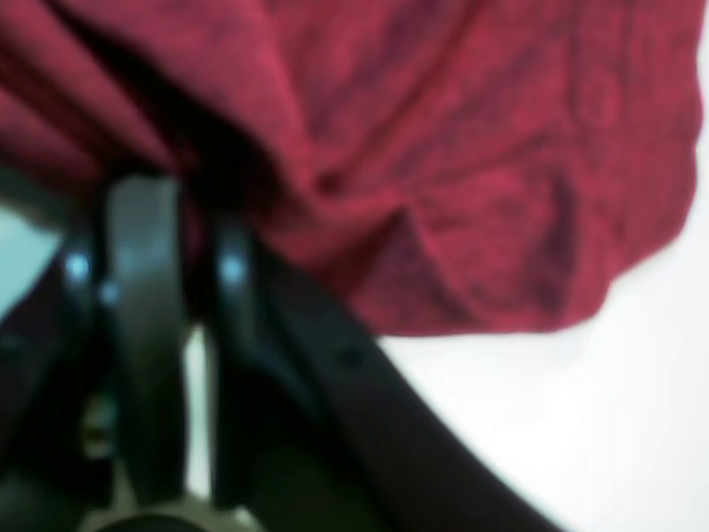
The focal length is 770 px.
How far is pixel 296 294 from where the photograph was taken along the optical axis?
9.5 cm

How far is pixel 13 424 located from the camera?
0.221 feet

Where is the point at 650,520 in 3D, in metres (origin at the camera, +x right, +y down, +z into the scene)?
(0.051, 0.045, 0.148)

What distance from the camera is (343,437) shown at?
72 mm

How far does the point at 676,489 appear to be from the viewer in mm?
150

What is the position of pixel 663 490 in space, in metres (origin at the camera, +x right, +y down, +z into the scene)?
(0.053, 0.040, 0.149)

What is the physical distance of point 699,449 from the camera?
0.151 metres

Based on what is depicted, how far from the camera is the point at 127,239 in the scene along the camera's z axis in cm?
9.4

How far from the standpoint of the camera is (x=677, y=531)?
0.495 feet

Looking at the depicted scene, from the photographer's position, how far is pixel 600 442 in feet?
0.471

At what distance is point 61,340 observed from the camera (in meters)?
0.083

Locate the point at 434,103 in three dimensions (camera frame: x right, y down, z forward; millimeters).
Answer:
(12, -26, 128)
